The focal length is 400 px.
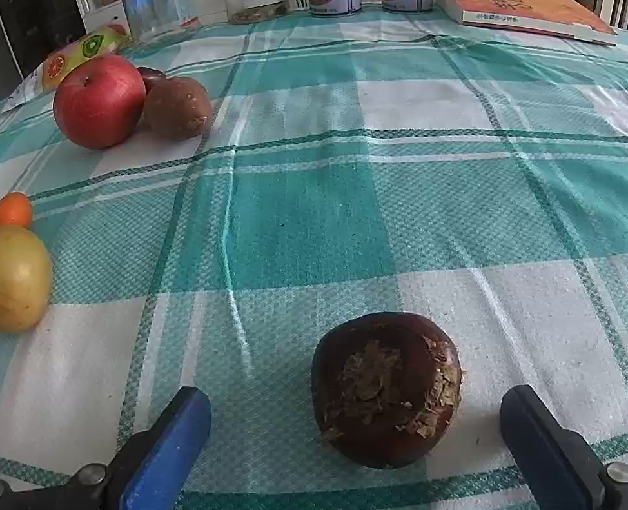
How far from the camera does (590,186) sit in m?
0.17

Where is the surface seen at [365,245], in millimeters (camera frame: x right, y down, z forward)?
(20, -4, 156)

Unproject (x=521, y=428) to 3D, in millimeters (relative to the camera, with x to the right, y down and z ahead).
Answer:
(54, 45, 87)

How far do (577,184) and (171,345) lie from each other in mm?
200

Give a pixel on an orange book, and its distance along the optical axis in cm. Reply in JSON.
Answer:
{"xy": [525, 10], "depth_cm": 33.5}

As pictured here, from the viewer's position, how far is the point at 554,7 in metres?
0.35

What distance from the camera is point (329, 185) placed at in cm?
18.4

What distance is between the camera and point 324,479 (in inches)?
3.88

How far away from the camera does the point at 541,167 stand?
0.18 metres

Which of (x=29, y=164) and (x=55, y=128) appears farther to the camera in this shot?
(x=55, y=128)

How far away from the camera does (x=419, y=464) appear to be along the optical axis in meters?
0.10

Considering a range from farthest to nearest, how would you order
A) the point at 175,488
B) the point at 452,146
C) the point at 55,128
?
1. the point at 55,128
2. the point at 452,146
3. the point at 175,488

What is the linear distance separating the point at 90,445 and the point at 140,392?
0.03m

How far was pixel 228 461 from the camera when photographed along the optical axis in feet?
0.34

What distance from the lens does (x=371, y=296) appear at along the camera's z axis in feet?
0.46

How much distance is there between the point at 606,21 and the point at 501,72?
2.15m

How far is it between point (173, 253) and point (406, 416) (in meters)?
0.12

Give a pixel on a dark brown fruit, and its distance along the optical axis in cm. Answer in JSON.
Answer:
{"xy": [387, 389], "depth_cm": 9.2}

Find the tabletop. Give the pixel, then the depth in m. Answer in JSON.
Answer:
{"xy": [476, 200], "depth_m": 0.167}

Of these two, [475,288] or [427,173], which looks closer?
[475,288]
